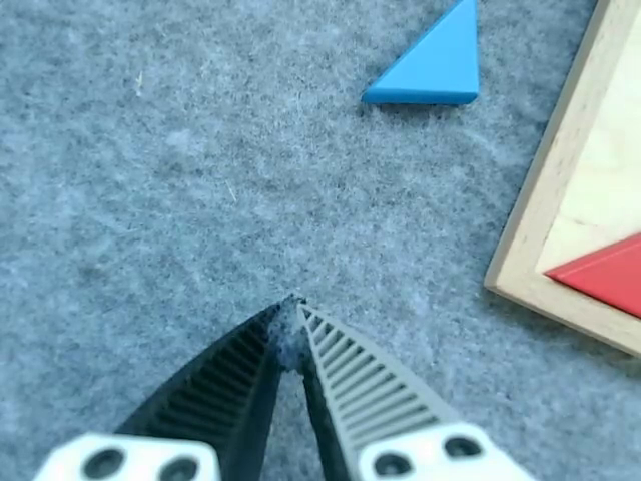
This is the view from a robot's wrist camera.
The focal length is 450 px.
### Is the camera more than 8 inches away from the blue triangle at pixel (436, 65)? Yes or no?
No.

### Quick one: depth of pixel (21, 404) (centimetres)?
It's roughly 12.2 centimetres from the lens.

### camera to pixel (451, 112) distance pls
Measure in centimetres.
Estimated at 13.9 centimetres.

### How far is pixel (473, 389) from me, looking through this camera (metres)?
The camera is 0.132 metres from pixel (473, 389).

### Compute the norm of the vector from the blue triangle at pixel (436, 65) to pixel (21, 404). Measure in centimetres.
Around 14.8 centimetres.

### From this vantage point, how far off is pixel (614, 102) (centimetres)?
Depth: 14.1 centimetres.

